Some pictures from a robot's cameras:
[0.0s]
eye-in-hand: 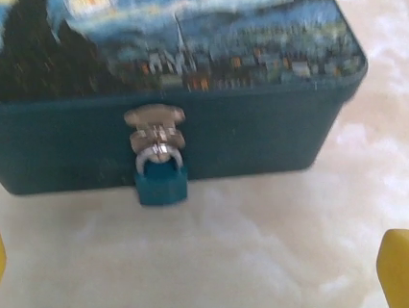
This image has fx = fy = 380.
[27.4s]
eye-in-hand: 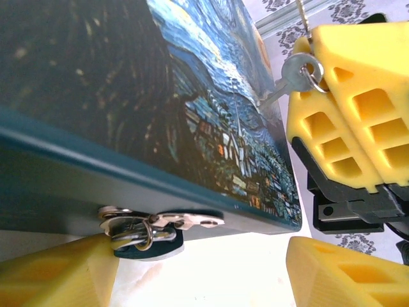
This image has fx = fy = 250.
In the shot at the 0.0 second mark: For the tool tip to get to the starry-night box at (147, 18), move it 0.019 m left, 0.034 m up and 0.097 m forward.
